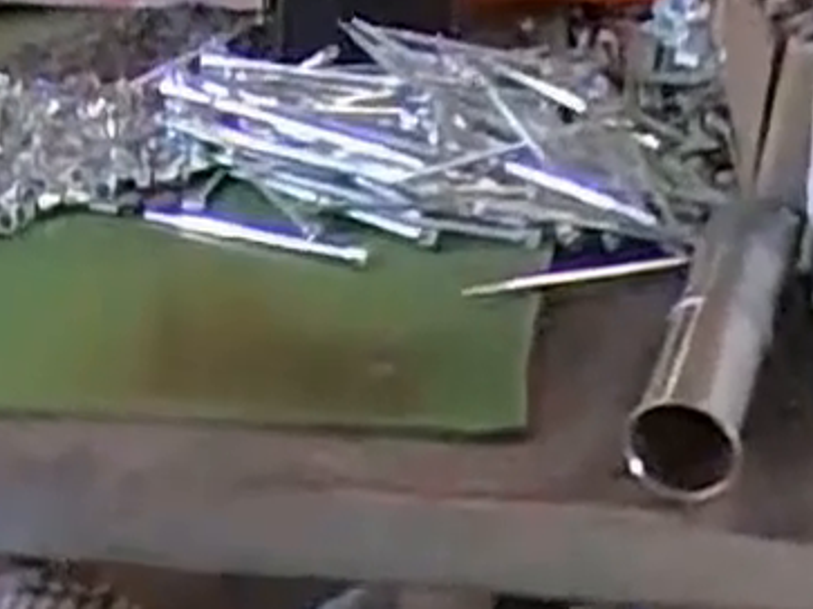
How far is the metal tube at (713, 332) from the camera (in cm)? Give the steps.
Edges: (753, 197), (670, 499)
Real span ≈ 9.0 cm
Span in pixels = √((753 - 670)² + (499 - 197)²) = 313 px
Focal length ≈ 1530 px
Distance = focal length × real span / span in pixels = 1530 × 9.0 / 313 = 44.0 cm
